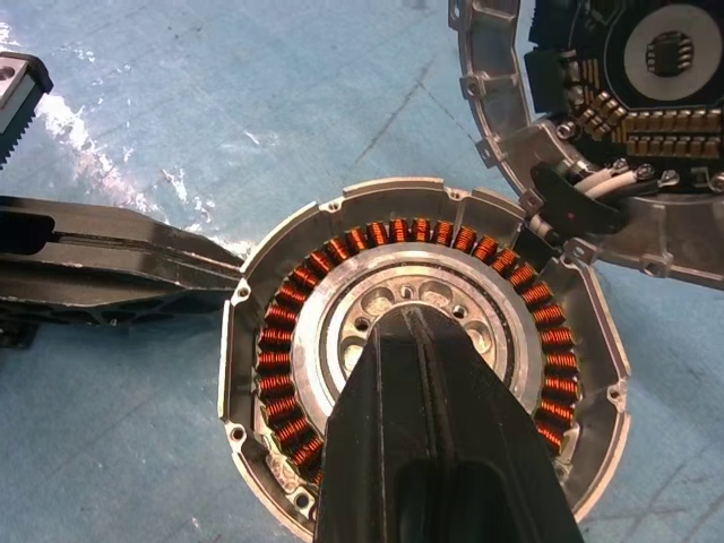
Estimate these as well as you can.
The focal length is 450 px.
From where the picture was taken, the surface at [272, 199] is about 17.2 centimetres away.
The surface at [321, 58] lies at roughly 21.0 centimetres from the camera.
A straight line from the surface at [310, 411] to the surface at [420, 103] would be 14.3 centimetres long.
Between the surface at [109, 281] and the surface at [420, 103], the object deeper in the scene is the surface at [420, 103].
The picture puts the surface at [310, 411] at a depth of 10.7 centimetres.
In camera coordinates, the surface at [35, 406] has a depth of 13.6 centimetres.
